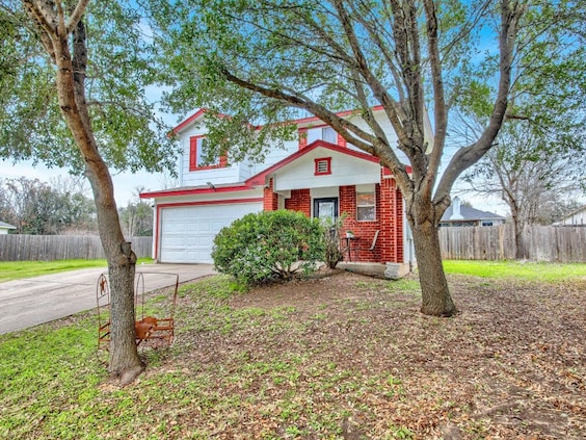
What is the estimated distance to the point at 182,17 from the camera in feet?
16.1

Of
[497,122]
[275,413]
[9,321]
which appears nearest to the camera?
[275,413]

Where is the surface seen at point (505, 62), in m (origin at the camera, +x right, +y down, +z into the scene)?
(3.28, -2.42, 4.84)

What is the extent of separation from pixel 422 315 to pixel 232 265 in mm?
3790

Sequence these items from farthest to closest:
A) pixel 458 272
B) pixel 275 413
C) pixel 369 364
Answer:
pixel 458 272 → pixel 369 364 → pixel 275 413

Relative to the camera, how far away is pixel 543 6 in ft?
16.0

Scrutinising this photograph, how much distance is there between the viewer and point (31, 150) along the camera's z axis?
625cm

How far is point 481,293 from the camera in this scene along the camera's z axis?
6.66m

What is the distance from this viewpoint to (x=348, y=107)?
8.50 meters

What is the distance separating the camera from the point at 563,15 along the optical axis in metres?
4.81

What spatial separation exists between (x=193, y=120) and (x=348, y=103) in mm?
7934

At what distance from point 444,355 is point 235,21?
18.4 feet

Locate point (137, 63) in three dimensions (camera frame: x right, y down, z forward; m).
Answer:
(-2.55, -2.56, 5.42)

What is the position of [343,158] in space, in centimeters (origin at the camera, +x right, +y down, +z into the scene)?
(153, -185, 968)

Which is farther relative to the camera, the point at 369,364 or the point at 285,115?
the point at 285,115

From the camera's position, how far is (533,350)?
3635 mm

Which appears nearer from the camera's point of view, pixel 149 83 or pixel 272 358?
pixel 272 358

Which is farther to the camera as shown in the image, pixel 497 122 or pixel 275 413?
pixel 497 122

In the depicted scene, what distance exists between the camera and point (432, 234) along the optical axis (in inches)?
195

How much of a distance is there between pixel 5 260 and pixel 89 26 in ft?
58.8

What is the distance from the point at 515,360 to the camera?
338 cm

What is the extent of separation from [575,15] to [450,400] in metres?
5.90

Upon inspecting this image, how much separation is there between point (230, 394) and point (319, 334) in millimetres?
1619
